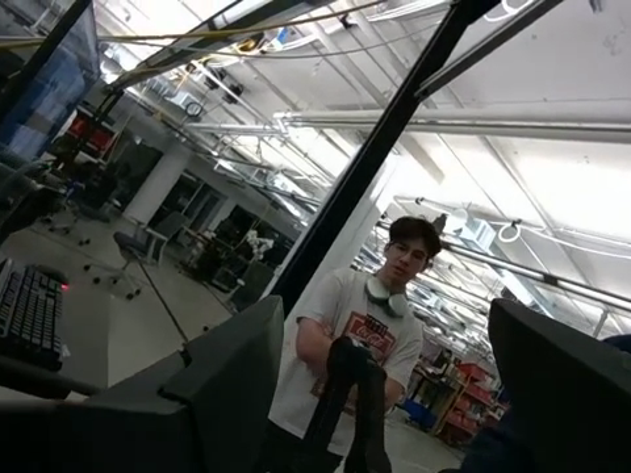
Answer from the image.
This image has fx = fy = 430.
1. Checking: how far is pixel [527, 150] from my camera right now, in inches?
135.8
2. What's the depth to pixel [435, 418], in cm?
503.0
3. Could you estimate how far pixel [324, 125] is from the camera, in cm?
458.4
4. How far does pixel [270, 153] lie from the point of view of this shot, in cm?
543.2
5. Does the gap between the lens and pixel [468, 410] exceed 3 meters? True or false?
True
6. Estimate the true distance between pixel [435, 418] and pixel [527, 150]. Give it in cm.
335.3
